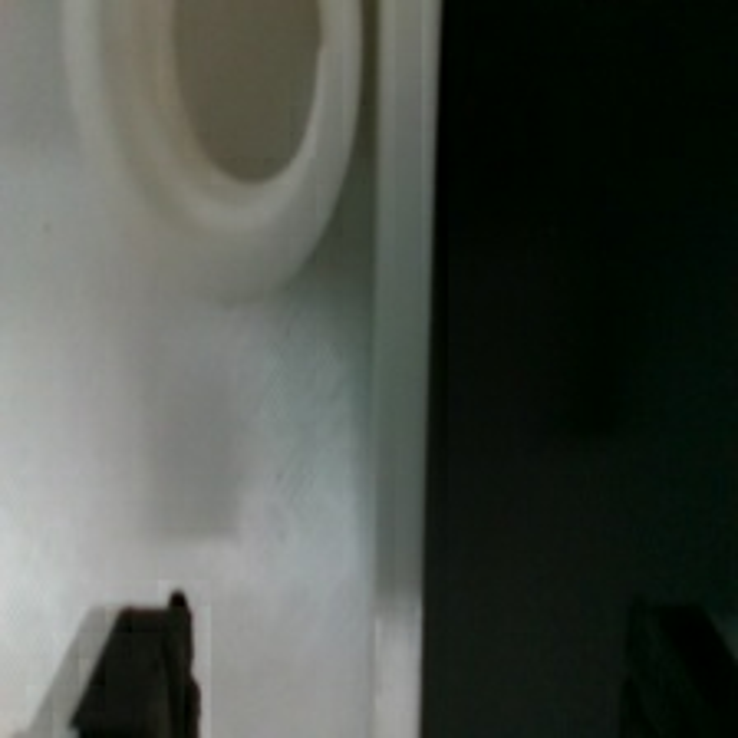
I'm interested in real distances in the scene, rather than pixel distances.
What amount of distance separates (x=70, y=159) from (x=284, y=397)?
5.0cm

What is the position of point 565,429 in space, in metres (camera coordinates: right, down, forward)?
(0.043, 0.008, 0.117)

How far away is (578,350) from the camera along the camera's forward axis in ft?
0.374

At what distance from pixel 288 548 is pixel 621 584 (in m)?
0.079

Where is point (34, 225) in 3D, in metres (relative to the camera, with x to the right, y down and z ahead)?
(-0.069, -0.016, 0.105)

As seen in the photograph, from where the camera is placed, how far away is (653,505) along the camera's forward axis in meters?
0.122

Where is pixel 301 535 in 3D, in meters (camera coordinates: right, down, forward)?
(-0.017, 0.022, 0.119)

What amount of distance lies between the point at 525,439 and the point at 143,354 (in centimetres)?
8.4

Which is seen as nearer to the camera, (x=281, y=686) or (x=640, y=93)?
(x=640, y=93)

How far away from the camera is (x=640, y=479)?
0.395 ft

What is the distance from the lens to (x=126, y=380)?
0.366 ft

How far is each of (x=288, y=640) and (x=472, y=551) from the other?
1.78 inches

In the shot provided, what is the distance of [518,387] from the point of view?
0.378 ft

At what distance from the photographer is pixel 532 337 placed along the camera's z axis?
11.3cm

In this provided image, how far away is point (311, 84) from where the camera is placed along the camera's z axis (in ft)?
0.338

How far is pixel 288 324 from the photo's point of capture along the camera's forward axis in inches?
4.34

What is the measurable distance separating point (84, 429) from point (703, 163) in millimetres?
134

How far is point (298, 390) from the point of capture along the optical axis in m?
0.113

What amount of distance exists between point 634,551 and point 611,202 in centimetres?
4.8
